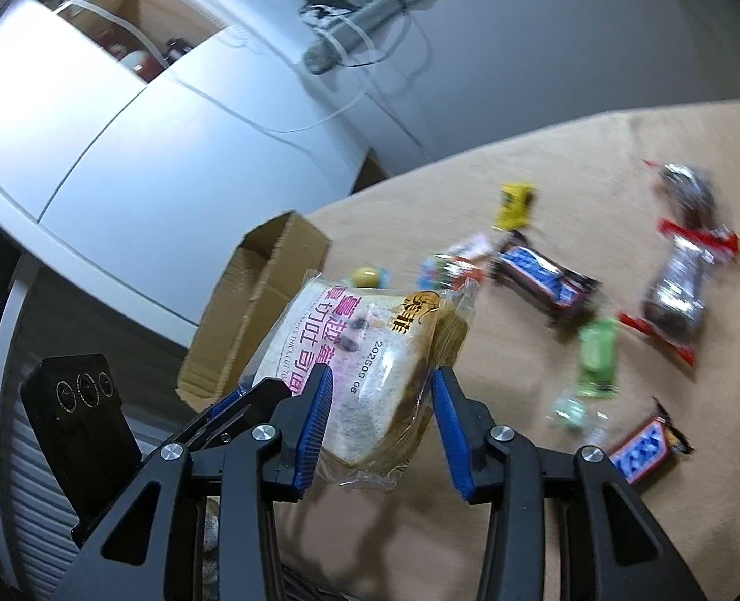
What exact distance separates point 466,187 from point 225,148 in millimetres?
454

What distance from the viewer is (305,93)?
24.70 inches

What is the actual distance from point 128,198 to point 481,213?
1.615ft

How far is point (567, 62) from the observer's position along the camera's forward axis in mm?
387

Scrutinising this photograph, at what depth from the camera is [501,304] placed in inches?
7.81

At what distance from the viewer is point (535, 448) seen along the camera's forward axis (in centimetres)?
6.6

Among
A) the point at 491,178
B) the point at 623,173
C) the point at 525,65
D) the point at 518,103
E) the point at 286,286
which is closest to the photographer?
the point at 623,173

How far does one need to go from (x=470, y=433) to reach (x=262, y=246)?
450mm

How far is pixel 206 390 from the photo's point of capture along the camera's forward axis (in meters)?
0.393

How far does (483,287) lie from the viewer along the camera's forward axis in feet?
0.704

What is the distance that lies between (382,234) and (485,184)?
0.118 metres

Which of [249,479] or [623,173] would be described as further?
[623,173]

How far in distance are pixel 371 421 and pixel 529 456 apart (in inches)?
2.51

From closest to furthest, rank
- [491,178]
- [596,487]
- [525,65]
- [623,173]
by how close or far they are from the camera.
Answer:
[596,487]
[623,173]
[491,178]
[525,65]

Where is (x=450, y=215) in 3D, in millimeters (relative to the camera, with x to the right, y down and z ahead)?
(72, -77, 271)

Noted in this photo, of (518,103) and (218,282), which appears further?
(518,103)

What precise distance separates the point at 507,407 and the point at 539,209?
5.85 inches

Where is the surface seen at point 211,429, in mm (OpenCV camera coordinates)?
(-73, 59, 121)

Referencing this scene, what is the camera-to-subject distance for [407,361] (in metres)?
0.115

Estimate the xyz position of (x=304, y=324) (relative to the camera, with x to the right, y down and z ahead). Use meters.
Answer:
(-0.034, 0.012, 0.161)

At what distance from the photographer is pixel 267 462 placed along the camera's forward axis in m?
0.069

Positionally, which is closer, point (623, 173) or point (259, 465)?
point (259, 465)

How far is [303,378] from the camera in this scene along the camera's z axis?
145mm
